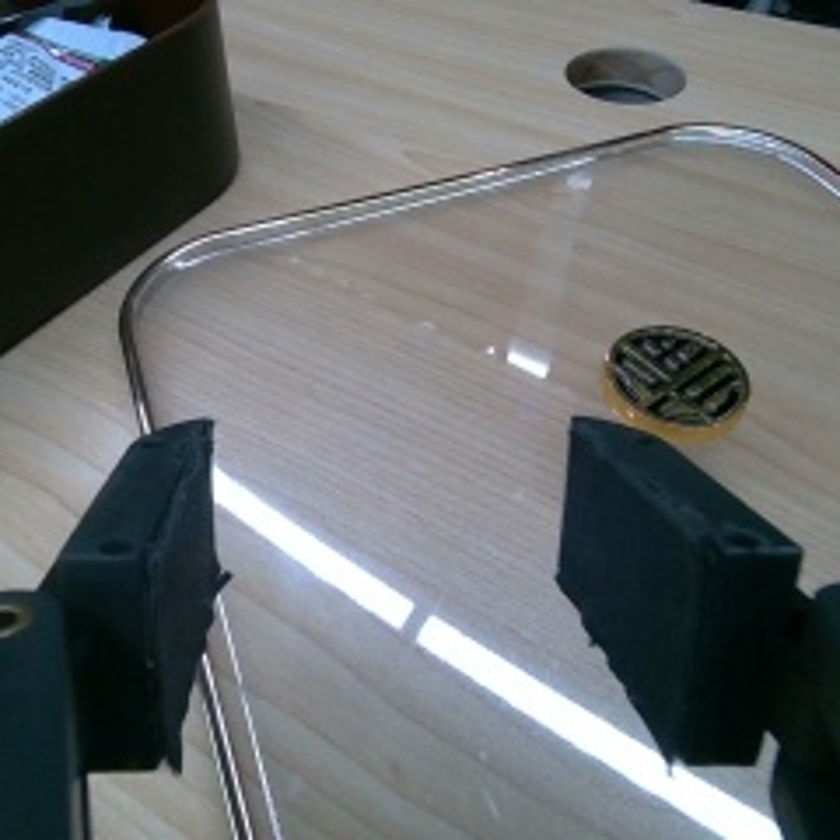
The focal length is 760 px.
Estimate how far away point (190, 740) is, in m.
0.160
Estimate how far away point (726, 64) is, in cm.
33.0
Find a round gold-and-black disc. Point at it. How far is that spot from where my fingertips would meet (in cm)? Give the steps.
Where the fingertips would meet: at (384, 464), depth ~ 11.2 cm
Round gold-and-black disc: at (677, 390), depth ~ 17.6 cm
Forward = object depth - fingertip depth = 17.6 - 11.2 = 6.4 cm
Right of the fingertips ~ 7.3 cm
Down from the fingertips ~ -1.3 cm
Straight-line distance = sqrt(forward**2 + right**2 + down**2) = sqrt(6.4**2 + 7.3**2 + (-1.3)**2) = 9.8 cm
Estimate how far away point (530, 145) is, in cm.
29.7
